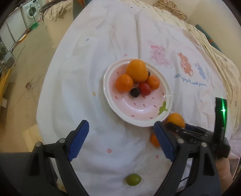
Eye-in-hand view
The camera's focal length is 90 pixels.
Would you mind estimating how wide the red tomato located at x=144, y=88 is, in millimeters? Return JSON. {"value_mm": 30}
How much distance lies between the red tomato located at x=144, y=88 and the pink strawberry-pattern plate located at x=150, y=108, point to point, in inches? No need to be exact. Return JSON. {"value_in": 2}
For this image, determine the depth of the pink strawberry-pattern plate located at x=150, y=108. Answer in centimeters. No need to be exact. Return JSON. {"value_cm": 24}
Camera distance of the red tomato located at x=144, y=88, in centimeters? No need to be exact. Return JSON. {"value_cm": 23}
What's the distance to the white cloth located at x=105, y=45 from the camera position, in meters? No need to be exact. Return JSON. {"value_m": 0.27}
